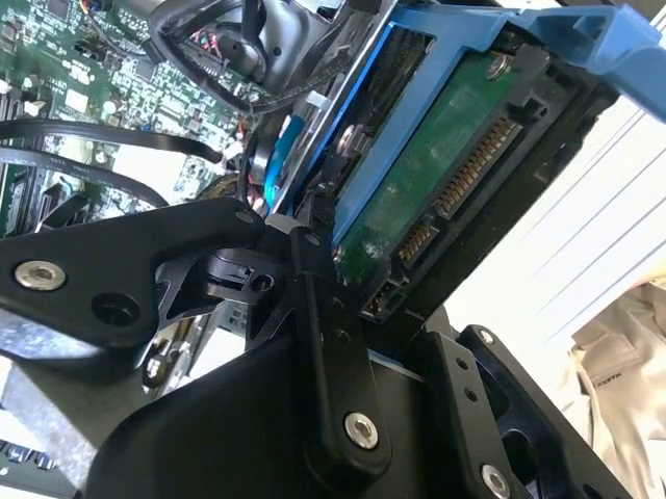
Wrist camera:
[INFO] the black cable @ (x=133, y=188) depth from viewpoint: 13.9 centimetres
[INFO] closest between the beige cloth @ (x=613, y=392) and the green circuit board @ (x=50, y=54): the green circuit board
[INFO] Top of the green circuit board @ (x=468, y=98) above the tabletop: 22.2 centimetres
